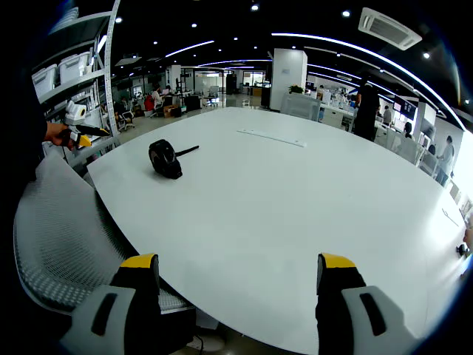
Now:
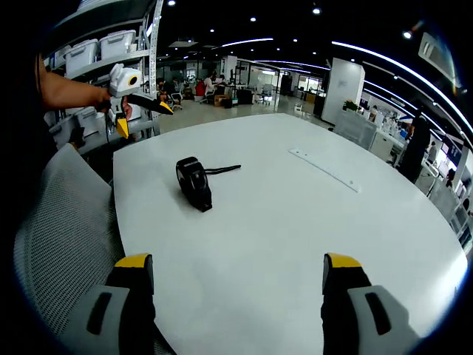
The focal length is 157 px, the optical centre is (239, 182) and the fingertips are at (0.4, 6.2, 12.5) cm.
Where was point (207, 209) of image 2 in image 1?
[179, 176]
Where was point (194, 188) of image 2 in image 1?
[166, 162]
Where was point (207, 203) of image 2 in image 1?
[178, 171]
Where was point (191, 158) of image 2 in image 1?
[160, 140]
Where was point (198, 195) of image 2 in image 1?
[170, 167]
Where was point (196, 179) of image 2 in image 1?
[167, 153]
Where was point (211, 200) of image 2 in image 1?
[180, 169]
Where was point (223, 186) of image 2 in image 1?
[188, 161]
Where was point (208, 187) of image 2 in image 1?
[176, 160]
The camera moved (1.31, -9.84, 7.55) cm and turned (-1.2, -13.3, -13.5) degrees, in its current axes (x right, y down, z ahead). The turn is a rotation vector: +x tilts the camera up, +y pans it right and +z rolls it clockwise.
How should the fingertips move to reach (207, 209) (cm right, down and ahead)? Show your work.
In image 1: (179, 176)
Lens distortion: small
With the camera's turn undone = (179, 176) rotated by (1.2, 13.3, 13.5) degrees = (221, 164)
Shift in y = 164 - 209 = -45 px
Pixels from centre = 164 - 182 = -18 px
Depth = (focal length * move down - pixels from centre * move ahead) / shift = (157 * (-9.84) - (-18) * 7.55) / (-45) = (-1544.88 - (-135.9)) / (-45) = -1408.98 / (-45) = 31.3 cm
Right of the camera = (x - centre x) * depth / focal length = (207 - 239) * 31.3 / 157 = -6.4 cm
Down from the camera = (y - centre y) * depth / focal length = (209 - 182) * 31.3 / 157 = 5.4 cm
From the fingertips = (right, down, depth) - fingertips = (-6.4, 5.4, 31.3) - (0.4, 6.2, 12.5) = (-6.8, -0.8, 18.8) cm
Would the fingertips close on that exact spot? no
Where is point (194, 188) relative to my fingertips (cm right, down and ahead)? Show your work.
In image 1: (166, 162)
Lens distortion: too large to triangulate
Depth: about 28.6 cm
Right of the camera: about -8.5 cm
Down from the camera: about 1.2 cm
From the fingertips = (right, down, depth) - fingertips = (-8.5, 1.2, 28.6) - (0.4, 6.2, 12.5) = (-8.9, -5.0, 16.1) cm
Would the fingertips close on that exact spot? no
